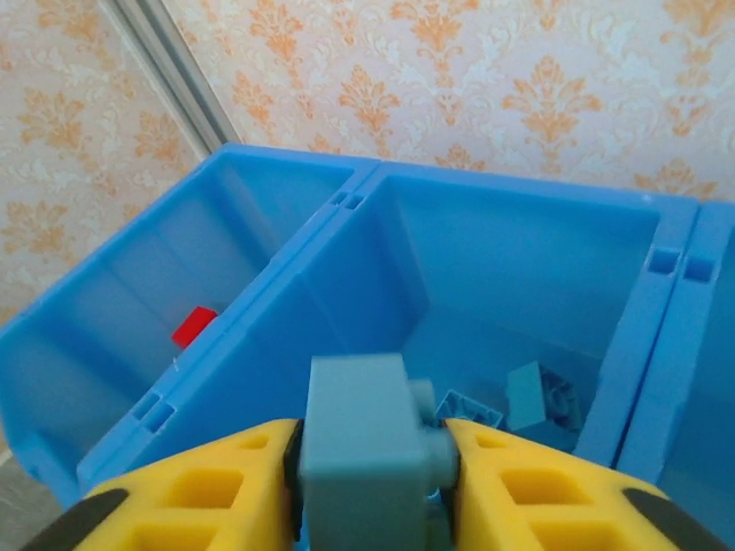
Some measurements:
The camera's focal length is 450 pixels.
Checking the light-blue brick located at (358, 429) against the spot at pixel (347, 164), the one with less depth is the light-blue brick located at (358, 429).
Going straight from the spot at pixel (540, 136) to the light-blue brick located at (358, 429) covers 27cm.
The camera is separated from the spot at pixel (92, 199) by 43cm.
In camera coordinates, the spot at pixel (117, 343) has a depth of 30cm.
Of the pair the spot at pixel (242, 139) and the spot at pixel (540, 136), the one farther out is the spot at pixel (242, 139).
